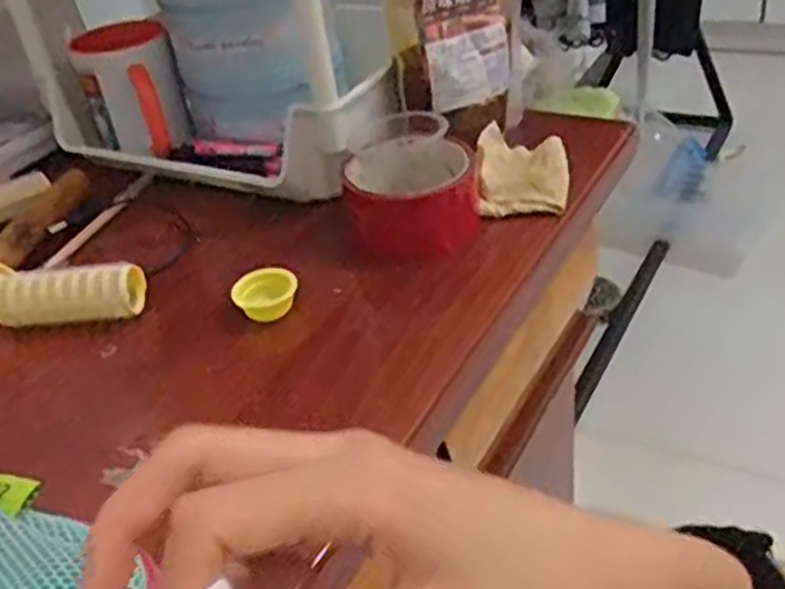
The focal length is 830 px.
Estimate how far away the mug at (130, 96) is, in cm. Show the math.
Edge pixels: (120, 21), (156, 157)
Actual size: about 11.2 cm
Apparent size = sqrt((156 - 120)^2 + (157 - 21)^2) = 141 px
Distance = focal length * actual size / apparent size = 830 * 11.2 / 141 = 65.9 cm
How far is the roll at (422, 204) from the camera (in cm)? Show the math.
Edge pixels: (343, 196), (477, 196)
Actual size: about 8.8 cm
Apparent size = 477 - 343 = 134 px
Distance = focal length * actual size / apparent size = 830 * 8.8 / 134 = 54.5 cm
